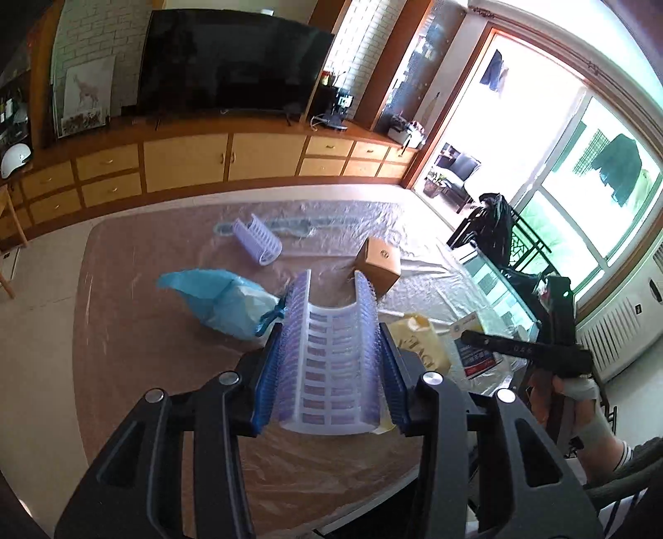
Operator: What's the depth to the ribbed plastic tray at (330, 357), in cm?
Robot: 8.9 centimetres
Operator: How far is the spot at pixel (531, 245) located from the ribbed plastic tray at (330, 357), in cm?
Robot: 246.5 centimetres
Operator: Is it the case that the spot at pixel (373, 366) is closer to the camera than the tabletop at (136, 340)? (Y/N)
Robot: Y
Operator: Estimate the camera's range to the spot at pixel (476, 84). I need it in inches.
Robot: 71.9 inches
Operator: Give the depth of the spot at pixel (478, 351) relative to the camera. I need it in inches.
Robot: 10.2 inches
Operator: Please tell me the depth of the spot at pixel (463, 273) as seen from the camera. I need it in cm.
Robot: 51.3 centimetres
